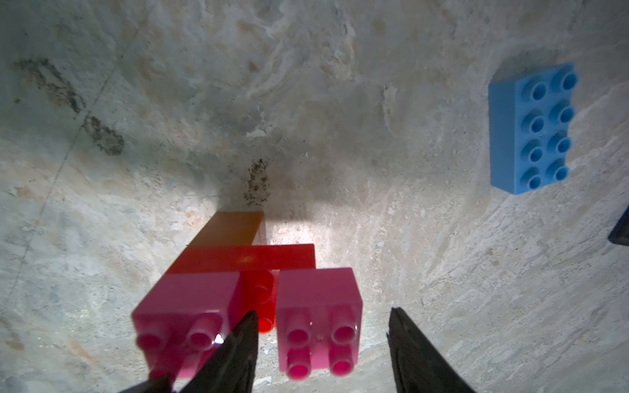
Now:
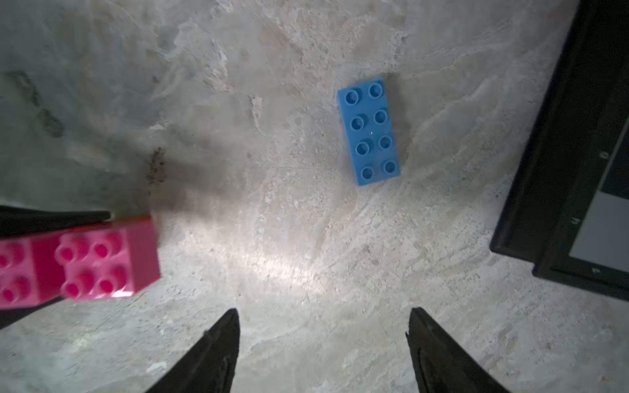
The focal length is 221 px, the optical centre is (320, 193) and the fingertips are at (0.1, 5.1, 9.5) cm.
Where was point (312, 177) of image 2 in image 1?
[444, 182]
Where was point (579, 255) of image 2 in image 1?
out of view
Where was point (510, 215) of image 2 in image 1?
out of view
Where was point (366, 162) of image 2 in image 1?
[536, 170]
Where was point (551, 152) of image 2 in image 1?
out of view
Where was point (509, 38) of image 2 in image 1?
out of view
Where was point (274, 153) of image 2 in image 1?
[404, 158]
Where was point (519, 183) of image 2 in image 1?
out of view
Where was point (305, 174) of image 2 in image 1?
[437, 179]
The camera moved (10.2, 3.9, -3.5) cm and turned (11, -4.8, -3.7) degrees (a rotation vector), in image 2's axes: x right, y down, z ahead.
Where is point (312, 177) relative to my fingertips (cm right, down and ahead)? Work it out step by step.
Match in image 1: (444, 182)
Lens distortion: small
Corrected for the turn = (444, 182) rotated by (-11, 4.8, 3.7) degrees = (471, 234)
Parallax in x = 471 - 312 = 159 px
Pixels from centre = 471 - 320 = 151 px
Depth = (focal length × move right - pixels from centre × move ahead) / parallax = (221 × 10.2 - 151 × (-3.5)) / 159 = (2254.2 - (-528.5)) / 159 = 2782.7 / 159 = 17.5 cm
Right of the camera = (x - centre x) × depth / focal length = (312 - 320) × 17.5 / 221 = -0.6 cm
Down from the camera = (y - centre y) × depth / focal length = (177 - 193) × 17.5 / 221 = -1.3 cm
Offset = (right, down, depth) - fingertips = (-0.6, -1.3, 17.5) - (0.1, 5.1, 9.5) = (-0.7, -6.4, 8.0) cm
If I closed now, would that point be between the fingertips? no
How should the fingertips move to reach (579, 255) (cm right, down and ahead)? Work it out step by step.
Match in image 1: out of view, so can't triangulate
Depth by eye ≈ 13.9 cm
Right of the camera ≈ 16.3 cm
Down from the camera ≈ 3.6 cm
Offset = (right, down, depth) - fingertips = (16.3, 3.6, 13.9) - (0.1, 5.1, 9.5) = (16.2, -1.5, 4.4) cm
If I closed now, would that point be between the fingertips? no
